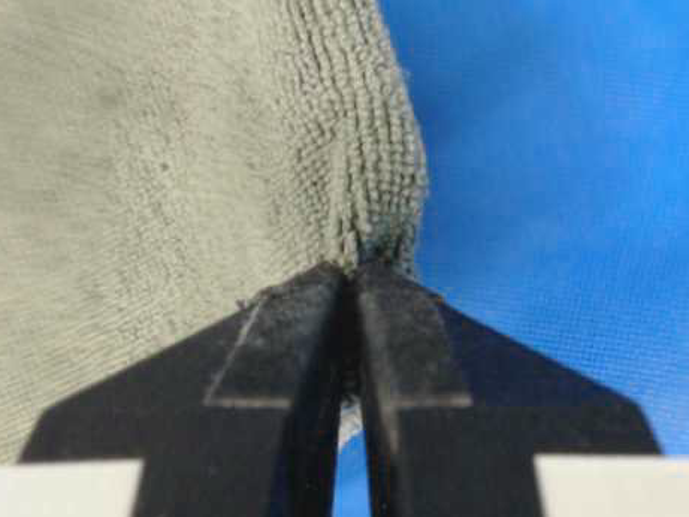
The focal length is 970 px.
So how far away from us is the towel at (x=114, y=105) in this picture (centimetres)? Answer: Somewhere near 22.3 cm.
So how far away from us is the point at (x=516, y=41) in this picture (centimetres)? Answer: Somewhere near 22.1 cm.
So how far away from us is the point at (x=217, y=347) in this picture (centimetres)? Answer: Somewhere near 11.6 cm.
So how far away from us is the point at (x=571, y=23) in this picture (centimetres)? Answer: Somewhere near 21.9 cm.
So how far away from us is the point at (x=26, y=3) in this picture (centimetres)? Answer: Somewhere near 22.2 cm.
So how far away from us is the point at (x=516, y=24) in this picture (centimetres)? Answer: Somewhere near 22.1 cm.
